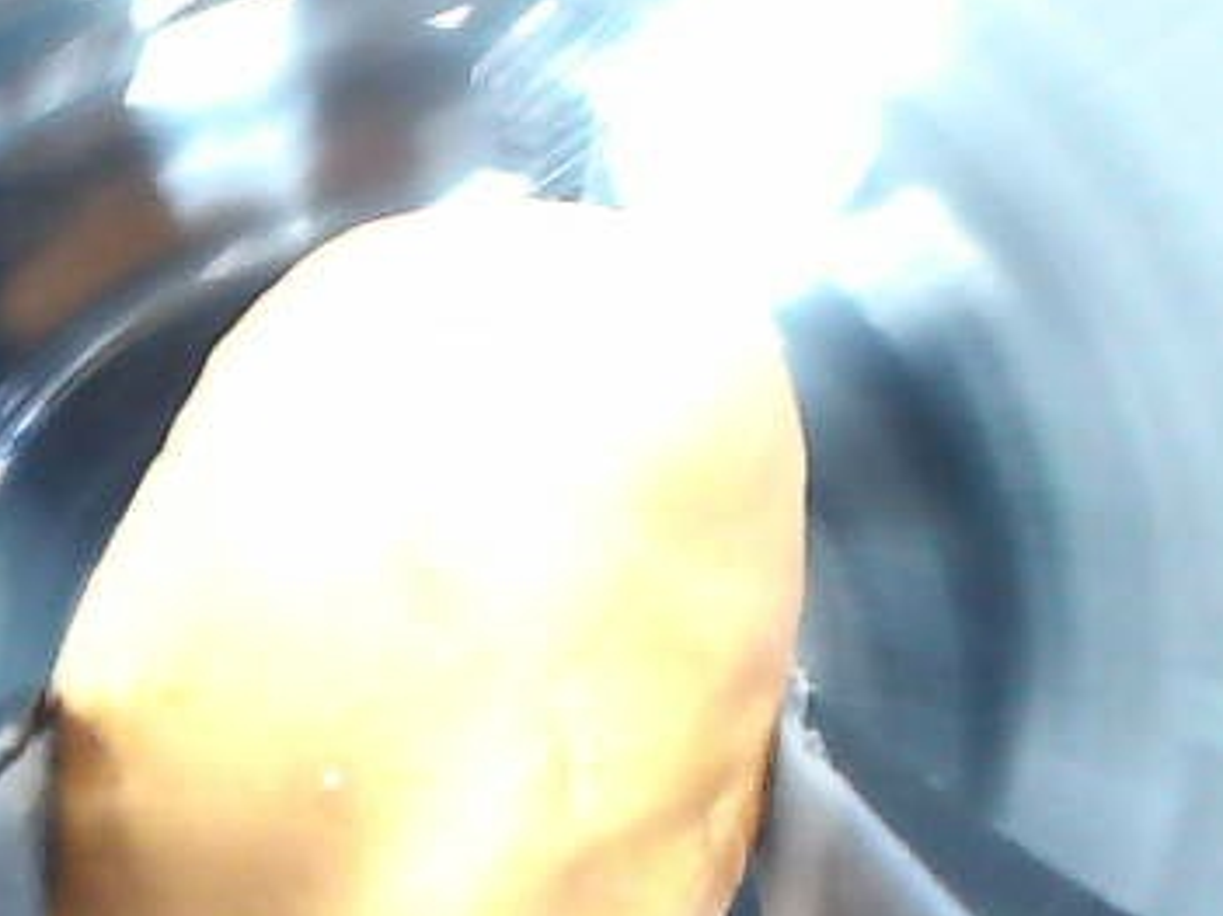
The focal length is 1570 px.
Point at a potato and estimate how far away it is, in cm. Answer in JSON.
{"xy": [423, 673], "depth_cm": 10.7}
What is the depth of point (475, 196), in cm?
30.8
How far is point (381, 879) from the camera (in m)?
0.10
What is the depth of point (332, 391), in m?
0.12
